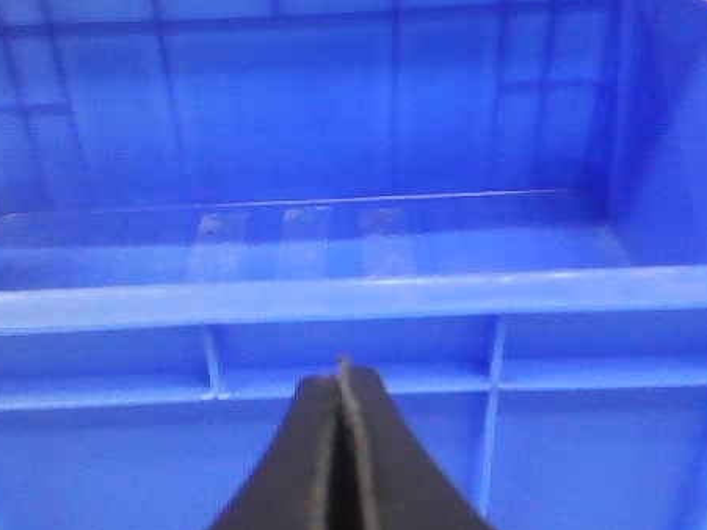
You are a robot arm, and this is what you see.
**Along the viewing direction, how far away is the point at (623, 29)?
(A) 87 mm
(B) 911 mm
(C) 416 mm
(D) 190 mm**
C

**Along the viewing direction, how far away is the point at (640, 425)?
(A) 280 mm
(B) 199 mm**
B

**Along the viewing direction, how far away is the point at (279, 91)?
(A) 446 mm
(B) 211 mm
(C) 946 mm**
A

**Along the viewing direction, how far away is the point at (39, 375)?
(A) 186 mm
(B) 93 mm**
A

**Along the viewing direction, how far away is the point at (557, 490)?
(A) 150 mm
(B) 213 mm**
B

**Along the viewing direction, how far away is the point at (685, 386)?
(A) 100 mm
(B) 54 mm
(C) 188 mm**
C

